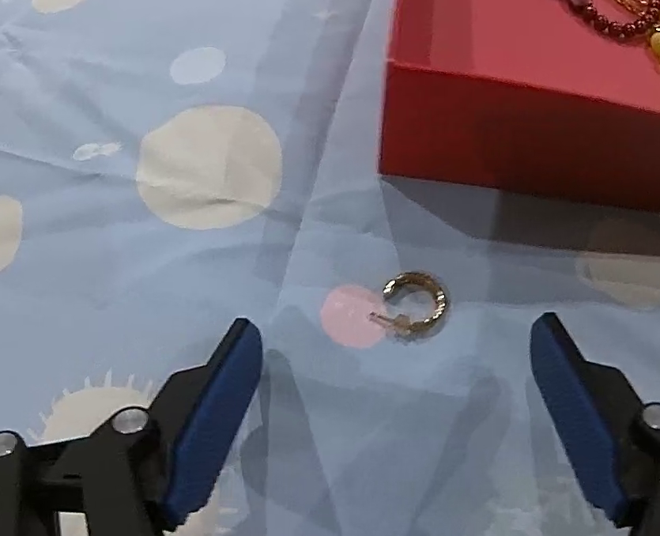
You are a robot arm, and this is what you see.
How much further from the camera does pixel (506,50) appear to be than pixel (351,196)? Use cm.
2.7
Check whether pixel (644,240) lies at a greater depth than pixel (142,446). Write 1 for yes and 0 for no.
1
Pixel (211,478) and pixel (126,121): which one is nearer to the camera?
pixel (211,478)
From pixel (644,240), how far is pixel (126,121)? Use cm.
19.4
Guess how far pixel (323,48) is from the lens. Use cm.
18.1
